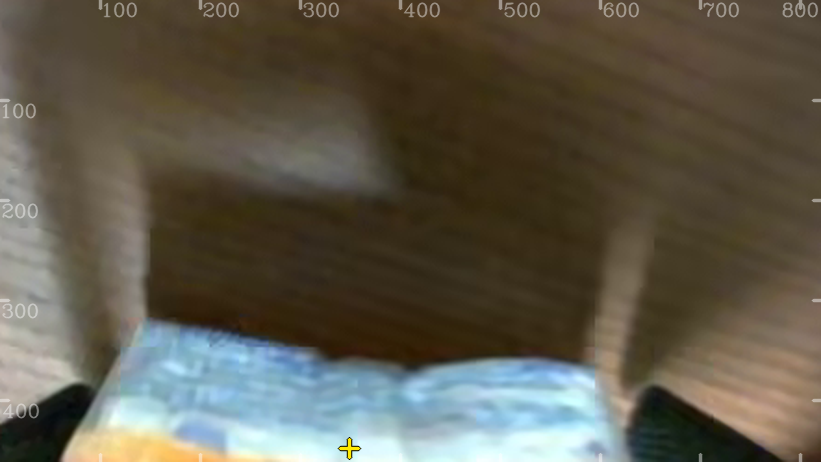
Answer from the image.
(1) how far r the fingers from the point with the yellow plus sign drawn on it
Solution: 20 mm.
